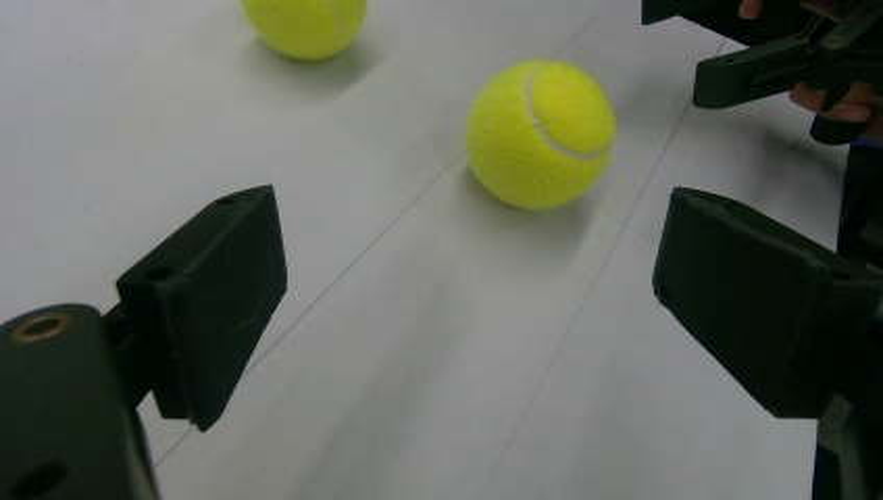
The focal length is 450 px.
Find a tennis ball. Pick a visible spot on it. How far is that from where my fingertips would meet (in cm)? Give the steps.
Where the fingertips would meet: at (461, 230), depth: about 10.8 cm
Tennis ball: at (540, 128), depth: about 18.0 cm
Ahead = object depth - fingertip depth = 18.0 - 10.8 = 7.2 cm
Right of the fingertips: about 3.5 cm
Down from the fingertips: about -4.4 cm
Distance = sqrt(ahead^2 + right^2 + down^2) = sqrt(7.2^2 + 3.5^2 + (-4.4)^2) = 9.1 cm
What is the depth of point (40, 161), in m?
0.194
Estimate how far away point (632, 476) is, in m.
0.168
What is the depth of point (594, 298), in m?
0.209
